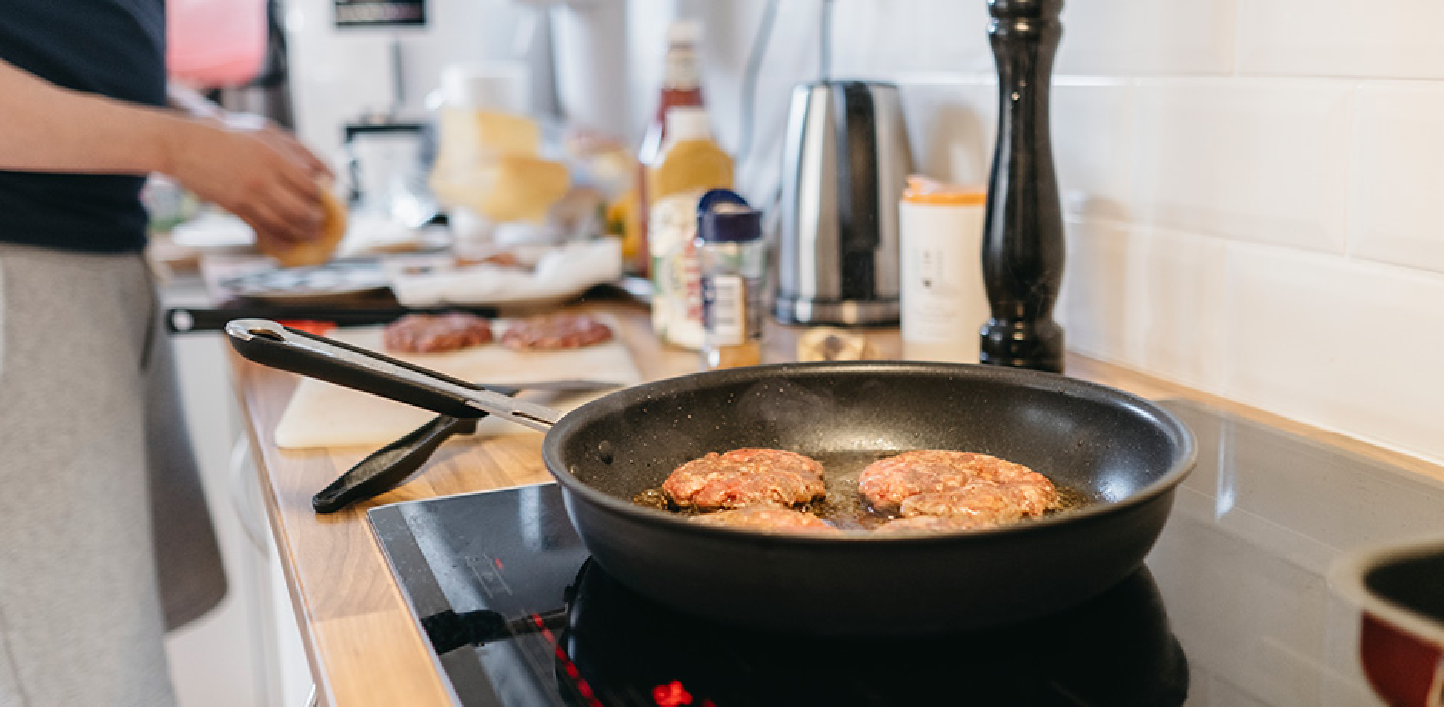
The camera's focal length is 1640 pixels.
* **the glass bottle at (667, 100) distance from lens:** 1.43m
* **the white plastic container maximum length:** 0.12m
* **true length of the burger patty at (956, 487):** 0.10m
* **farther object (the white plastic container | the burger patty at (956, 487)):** the white plastic container
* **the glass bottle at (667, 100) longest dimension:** 0.22m
